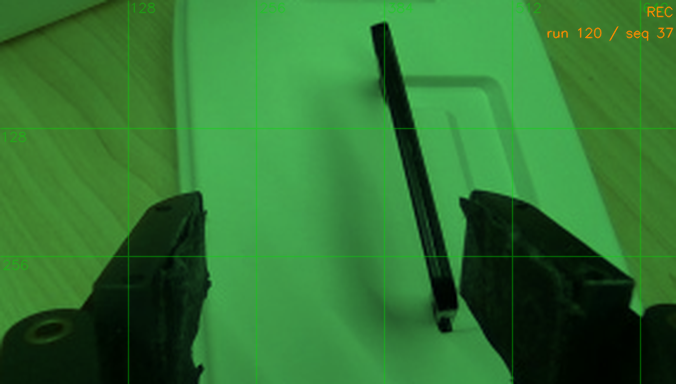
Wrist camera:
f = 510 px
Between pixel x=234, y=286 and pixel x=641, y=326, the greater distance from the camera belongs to pixel x=234, y=286.
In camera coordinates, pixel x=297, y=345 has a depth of 6.8 inches.
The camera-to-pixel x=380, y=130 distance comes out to 8.5 inches.
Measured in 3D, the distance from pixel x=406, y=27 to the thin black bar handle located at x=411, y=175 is 3.9 inches.
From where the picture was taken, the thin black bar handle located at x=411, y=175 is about 6.8 inches away.
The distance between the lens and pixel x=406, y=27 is 9.5 inches.
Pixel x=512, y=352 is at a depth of 3.4 inches.
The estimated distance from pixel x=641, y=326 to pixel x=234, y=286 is 5.1 inches.
